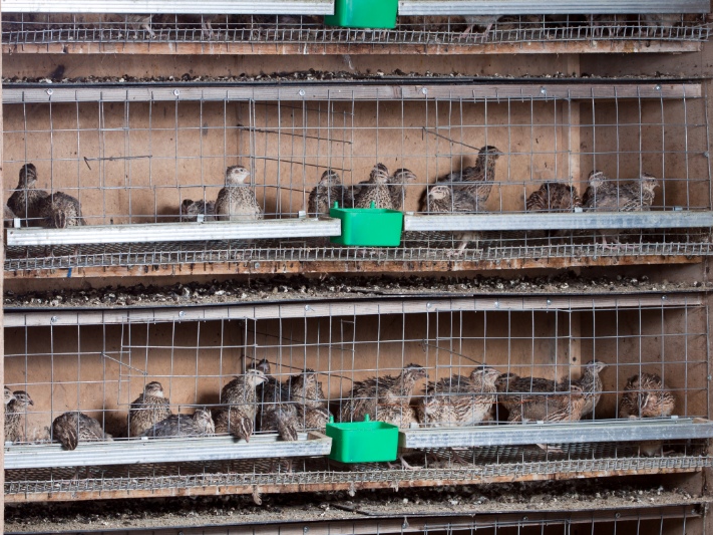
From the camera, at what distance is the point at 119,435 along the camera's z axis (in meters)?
10.6

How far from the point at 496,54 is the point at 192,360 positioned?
7.40 ft

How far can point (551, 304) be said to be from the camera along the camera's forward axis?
1016 centimetres

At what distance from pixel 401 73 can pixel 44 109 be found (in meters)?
1.78

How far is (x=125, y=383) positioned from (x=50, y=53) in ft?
5.87

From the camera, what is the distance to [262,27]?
10.3 metres

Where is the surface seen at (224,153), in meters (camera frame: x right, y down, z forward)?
(-0.66, -0.57, 11.04)

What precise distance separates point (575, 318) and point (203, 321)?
7.38ft

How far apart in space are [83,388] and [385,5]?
8.59ft

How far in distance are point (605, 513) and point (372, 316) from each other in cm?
174

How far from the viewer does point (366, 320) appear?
451 inches

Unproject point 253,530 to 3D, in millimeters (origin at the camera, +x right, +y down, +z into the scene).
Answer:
(-452, 1149, 9651)

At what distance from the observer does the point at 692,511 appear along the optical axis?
10405 mm

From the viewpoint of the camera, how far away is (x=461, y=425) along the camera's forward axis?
409 inches

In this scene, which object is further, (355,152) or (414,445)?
(355,152)

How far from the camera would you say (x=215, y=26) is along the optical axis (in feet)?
34.3

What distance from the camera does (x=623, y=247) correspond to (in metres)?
10.1

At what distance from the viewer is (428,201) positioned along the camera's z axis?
10.5 meters

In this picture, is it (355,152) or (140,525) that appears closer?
(140,525)

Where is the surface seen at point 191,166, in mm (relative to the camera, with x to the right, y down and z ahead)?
(-830, -508, 11068)
